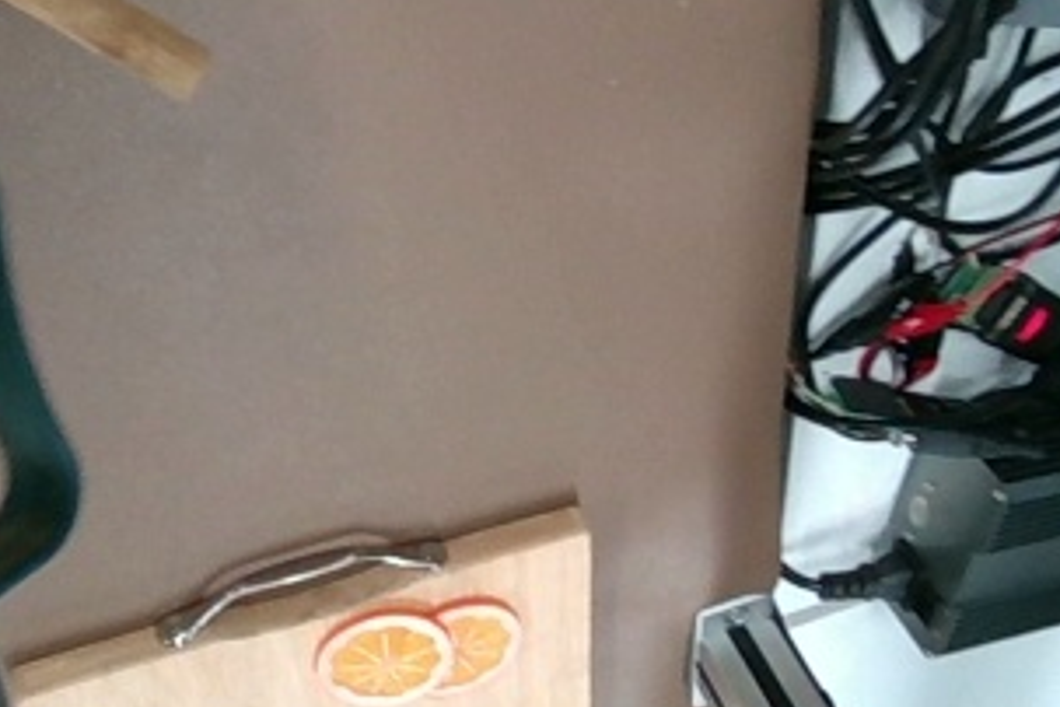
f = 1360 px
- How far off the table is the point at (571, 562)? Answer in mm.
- 17 mm.
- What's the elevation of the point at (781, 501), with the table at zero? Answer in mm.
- 0 mm.
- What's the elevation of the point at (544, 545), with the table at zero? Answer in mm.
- 17 mm.
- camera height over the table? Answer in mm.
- 362 mm.
